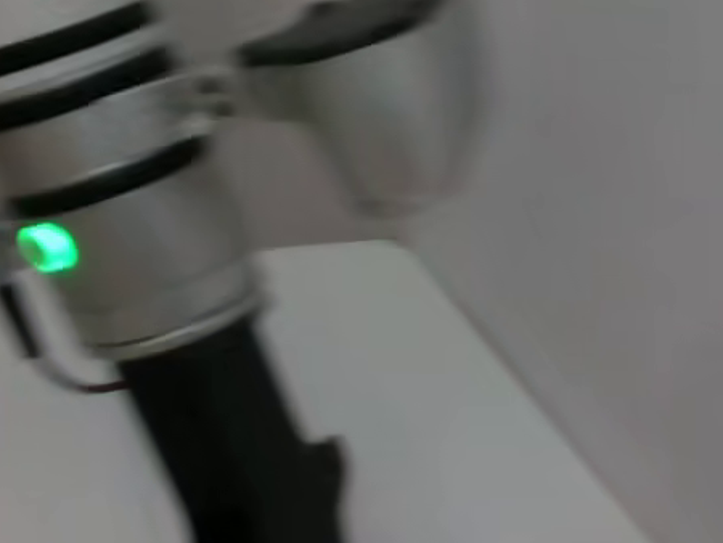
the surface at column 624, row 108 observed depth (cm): 52.7
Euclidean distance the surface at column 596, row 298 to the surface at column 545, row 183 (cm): 7.7
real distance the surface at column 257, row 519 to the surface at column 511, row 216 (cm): 34.3
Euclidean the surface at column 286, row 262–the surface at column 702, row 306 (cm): 35.7
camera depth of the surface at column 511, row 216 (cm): 64.3
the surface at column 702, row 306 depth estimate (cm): 50.0
